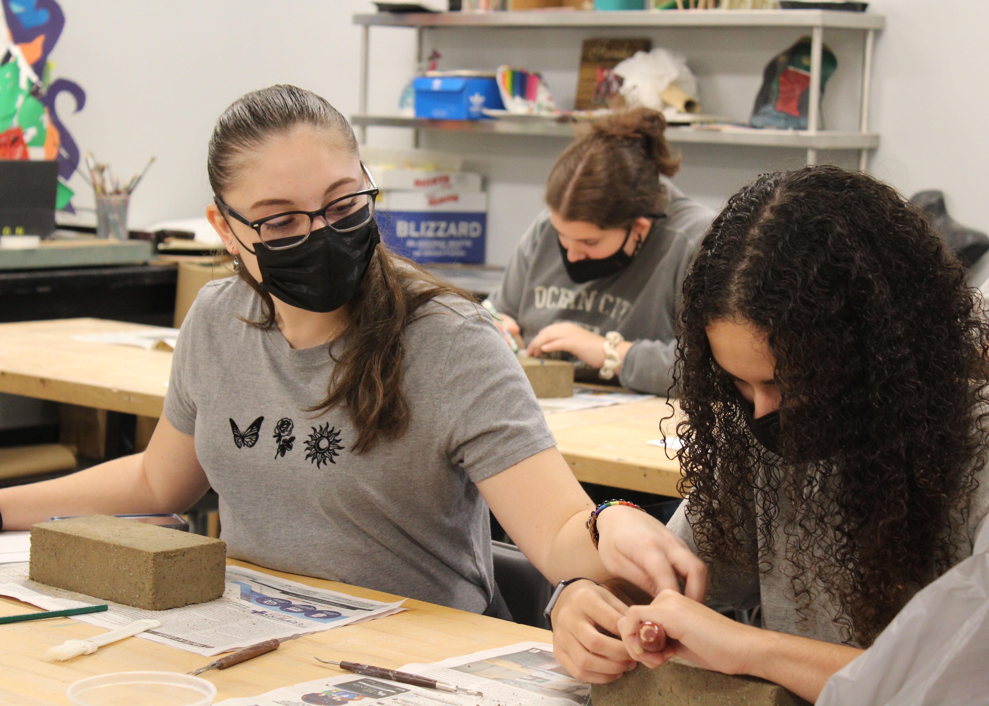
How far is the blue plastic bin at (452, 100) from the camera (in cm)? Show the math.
Opposite edges: (414, 97), (501, 98)
Physical size: about 33.0 cm
Size in pixels = sqrt((501 - 414)^2 + (98 - 97)^2) = 87 px
Focal length: about 1090 px
Depth = focal length * physical size / size in pixels = 1090 * 33.0 / 87 = 413.4 cm
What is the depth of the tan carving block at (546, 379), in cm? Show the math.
Opposite edges: (522, 367), (573, 367)
Physical size: about 11.7 cm
Size in pixels = 573 - 522 = 51 px
Depth = focal length * physical size / size in pixels = 1090 * 11.7 / 51 = 250.1 cm
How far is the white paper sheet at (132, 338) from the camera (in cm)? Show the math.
Opposite edges: (73, 337), (176, 342)
Physical size: about 27.3 cm
Size in pixels = sqrt((176 - 73)^2 + (342 - 337)^2) = 103 px
Depth = focal length * physical size / size in pixels = 1090 * 27.3 / 103 = 288.9 cm
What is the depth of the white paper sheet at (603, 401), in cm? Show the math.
Opposite edges: (542, 408), (654, 395)
Physical size: about 25.8 cm
Size in pixels = sqrt((654 - 542)^2 + (408 - 395)^2) = 113 px
Depth = focal length * physical size / size in pixels = 1090 * 25.8 / 113 = 248.9 cm
